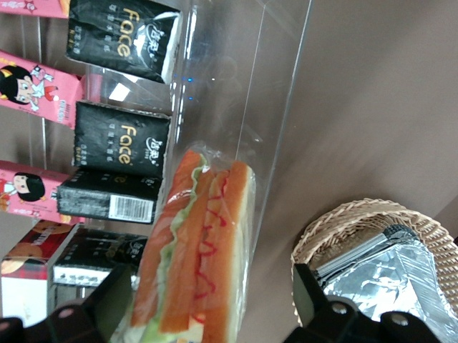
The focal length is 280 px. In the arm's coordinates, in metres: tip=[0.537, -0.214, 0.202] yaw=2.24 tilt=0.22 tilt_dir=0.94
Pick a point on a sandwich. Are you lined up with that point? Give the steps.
Sandwich: pixel (203, 243)
Going straight down, the gripper lands at: (214, 266)
Offset right in the picture ≈ -0.005 m
Offset up in the picture ≈ 0.023 m
Picture right, in the arm's axes = (cos(yaw), sin(yaw)) = (cos(2.24), sin(2.24)) = (-0.620, 0.784)
Picture up, in the arm's axes = (-sin(yaw), cos(yaw)) = (-0.784, -0.620)
Move = offset right × picture right + offset up × picture up = -0.005 × (-0.620, 0.784) + 0.023 × (-0.784, -0.620) = (-0.015, -0.018) m
New position = tip + move = (0.537, -0.214) + (-0.015, -0.018) = (0.522, -0.232) m
Distance to move = √((-0.015)² + (-0.018)²) = 0.023 m
Lined up (within 0.02 m)? 0.023 ≥ 0.02, so no
